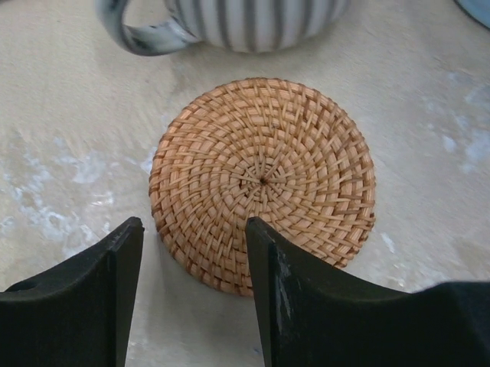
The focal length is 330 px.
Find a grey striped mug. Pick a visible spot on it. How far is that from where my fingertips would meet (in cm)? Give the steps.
Where the fingertips would meet: at (194, 223), depth ~ 15.0 cm
Grey striped mug: at (246, 26), depth ~ 13.4 cm
Ahead = object depth - fingertip depth = 13.4 - 15.0 = -1.6 cm
Right of the fingertips ~ 2.2 cm
Down from the fingertips ~ -8.1 cm
Straight-line distance = sqrt(ahead**2 + right**2 + down**2) = sqrt((-1.6)**2 + 2.2**2 + (-8.1)**2) = 8.5 cm
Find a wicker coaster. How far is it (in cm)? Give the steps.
Location: (262, 154)
Edge pixels: (153, 215), (367, 150)
Size in the image = sqrt((367 - 153)**2 + (215 - 150)**2) = 224 px
True size ~ 10.6 cm
Depth = focal length * true size / size in the image = 330 * 10.6 / 224 = 15.6 cm
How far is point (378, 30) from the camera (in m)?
0.17
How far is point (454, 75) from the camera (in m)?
0.16
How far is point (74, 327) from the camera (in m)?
0.07
